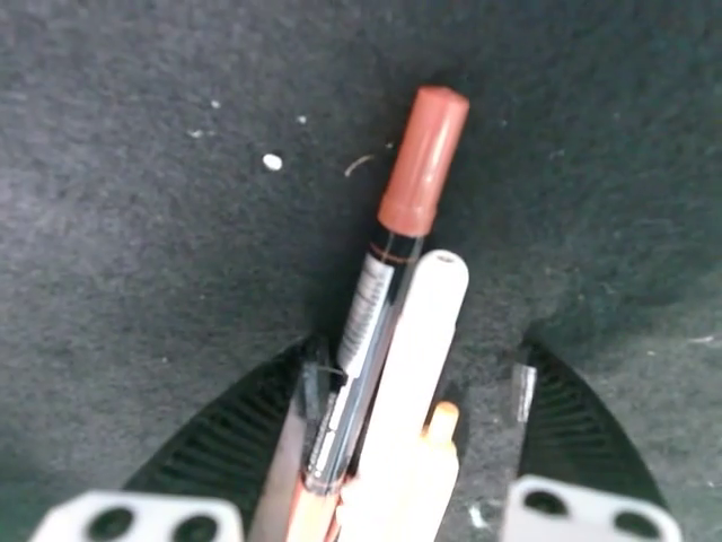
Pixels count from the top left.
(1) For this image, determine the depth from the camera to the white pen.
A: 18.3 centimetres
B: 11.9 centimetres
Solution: B
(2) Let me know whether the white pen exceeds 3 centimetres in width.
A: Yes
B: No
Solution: B
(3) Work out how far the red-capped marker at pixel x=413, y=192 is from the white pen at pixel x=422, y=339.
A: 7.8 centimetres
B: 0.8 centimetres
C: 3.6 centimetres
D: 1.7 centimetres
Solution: C
